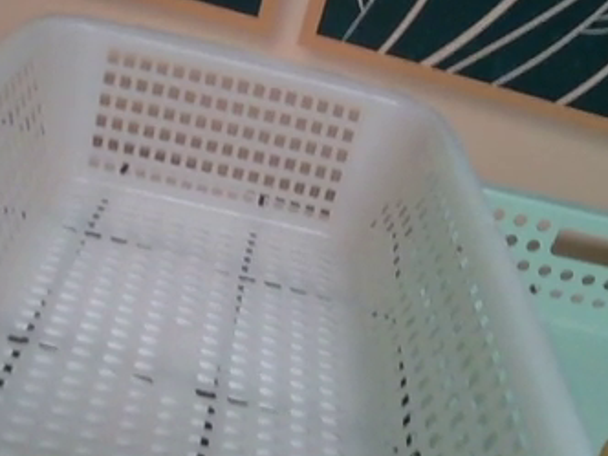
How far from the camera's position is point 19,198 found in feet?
1.297

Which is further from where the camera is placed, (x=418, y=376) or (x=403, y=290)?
(x=403, y=290)

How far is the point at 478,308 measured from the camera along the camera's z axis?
325mm

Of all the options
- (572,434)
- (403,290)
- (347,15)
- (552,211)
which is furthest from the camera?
(347,15)

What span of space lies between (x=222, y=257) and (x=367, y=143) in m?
0.117

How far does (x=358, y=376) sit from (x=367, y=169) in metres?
0.139

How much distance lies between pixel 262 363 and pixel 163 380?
56 mm

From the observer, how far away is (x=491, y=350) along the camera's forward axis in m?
0.303

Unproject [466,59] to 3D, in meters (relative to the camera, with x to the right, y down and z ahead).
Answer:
(0.110, -0.115, 0.504)

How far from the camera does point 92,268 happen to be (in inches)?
15.90

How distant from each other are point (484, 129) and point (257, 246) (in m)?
0.190

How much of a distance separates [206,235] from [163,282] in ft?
0.188

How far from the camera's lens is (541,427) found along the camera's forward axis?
10.31 inches

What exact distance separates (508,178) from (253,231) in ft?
0.655

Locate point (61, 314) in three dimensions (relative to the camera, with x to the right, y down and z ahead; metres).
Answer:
(-0.126, 0.045, 0.368)

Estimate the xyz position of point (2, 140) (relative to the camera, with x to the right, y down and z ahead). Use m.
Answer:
(-0.157, -0.046, 0.364)

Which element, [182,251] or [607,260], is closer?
[182,251]

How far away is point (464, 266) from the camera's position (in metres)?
0.349

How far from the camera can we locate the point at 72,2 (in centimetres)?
49.8

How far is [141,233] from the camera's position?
0.442m

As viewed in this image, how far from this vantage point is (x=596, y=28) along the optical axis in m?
0.488

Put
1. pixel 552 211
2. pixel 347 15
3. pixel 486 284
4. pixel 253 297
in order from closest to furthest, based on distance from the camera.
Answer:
pixel 486 284
pixel 253 297
pixel 552 211
pixel 347 15

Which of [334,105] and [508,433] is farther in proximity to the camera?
[334,105]
